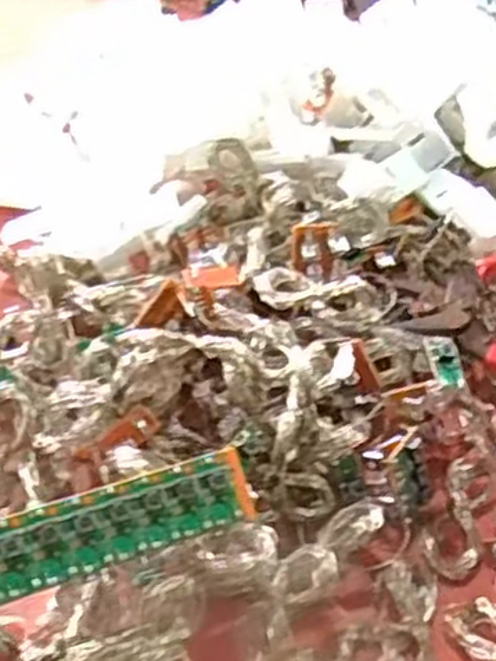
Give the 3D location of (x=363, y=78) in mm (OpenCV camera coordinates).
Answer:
(56, -119, 457)

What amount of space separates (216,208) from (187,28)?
13.3cm

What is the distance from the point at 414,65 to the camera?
46.0 cm

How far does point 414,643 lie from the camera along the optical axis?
0.977 ft

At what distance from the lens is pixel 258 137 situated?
0.439 m

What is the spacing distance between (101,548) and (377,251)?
0.195 metres

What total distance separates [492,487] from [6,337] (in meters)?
0.192

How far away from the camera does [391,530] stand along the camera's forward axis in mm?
336

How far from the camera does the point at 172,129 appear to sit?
0.459 m

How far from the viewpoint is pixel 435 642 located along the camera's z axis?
11.98 inches

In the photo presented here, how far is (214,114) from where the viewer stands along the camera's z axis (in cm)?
45.8

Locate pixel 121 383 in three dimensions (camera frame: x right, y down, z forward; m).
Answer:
(-0.041, 0.018, 0.303)

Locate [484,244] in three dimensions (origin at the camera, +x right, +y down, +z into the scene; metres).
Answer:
(0.107, -0.038, 0.418)

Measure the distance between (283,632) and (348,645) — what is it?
27 millimetres

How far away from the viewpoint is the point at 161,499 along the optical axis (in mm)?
260

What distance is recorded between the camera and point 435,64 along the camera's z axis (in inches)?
18.24
